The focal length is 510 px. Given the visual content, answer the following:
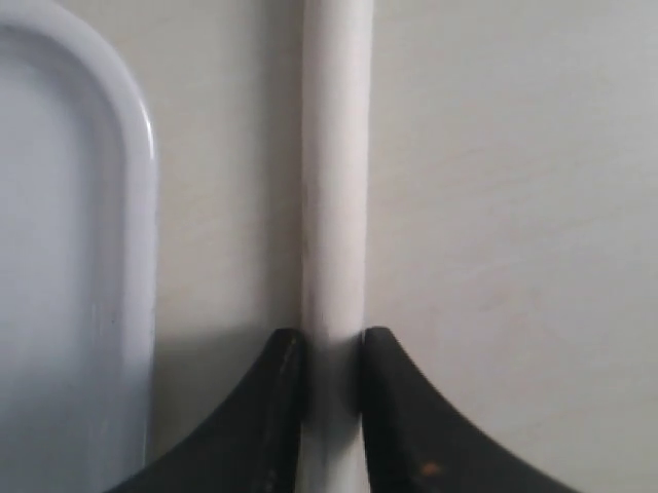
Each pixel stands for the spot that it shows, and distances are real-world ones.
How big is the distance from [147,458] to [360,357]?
0.195ft

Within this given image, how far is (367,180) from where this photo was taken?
11.7 centimetres

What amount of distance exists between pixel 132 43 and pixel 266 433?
0.084m

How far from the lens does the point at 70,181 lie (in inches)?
4.44

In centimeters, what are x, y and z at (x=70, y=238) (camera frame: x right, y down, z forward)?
(-5.8, 0.3, 11.5)

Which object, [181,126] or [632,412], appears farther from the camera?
[632,412]

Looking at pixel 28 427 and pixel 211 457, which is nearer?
pixel 211 457

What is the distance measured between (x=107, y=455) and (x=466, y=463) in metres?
0.094

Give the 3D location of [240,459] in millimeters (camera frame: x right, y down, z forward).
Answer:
(-12, 31, 68)

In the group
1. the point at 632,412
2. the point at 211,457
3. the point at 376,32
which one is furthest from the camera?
the point at 632,412

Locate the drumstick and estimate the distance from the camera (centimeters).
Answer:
(334,154), 10.7 centimeters

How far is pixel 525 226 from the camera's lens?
0.398 feet

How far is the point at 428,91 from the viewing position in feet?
0.374

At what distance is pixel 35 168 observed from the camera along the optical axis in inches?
4.41

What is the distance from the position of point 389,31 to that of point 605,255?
7.4cm

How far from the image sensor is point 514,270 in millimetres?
123

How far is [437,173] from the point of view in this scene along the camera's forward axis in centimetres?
11.8

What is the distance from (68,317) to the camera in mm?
119
